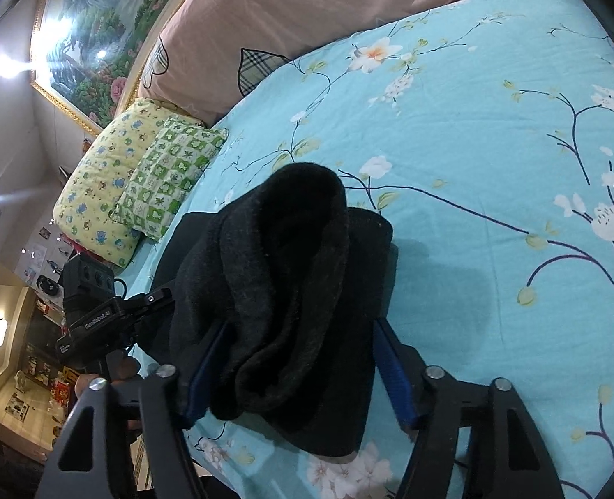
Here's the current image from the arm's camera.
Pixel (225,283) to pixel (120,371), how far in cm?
19.4 cm
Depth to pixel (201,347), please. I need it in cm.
8.8 cm
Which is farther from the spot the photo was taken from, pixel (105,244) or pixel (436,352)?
Pixel (105,244)
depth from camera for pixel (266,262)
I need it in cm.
9.3 cm
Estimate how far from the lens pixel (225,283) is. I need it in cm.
10.1 cm
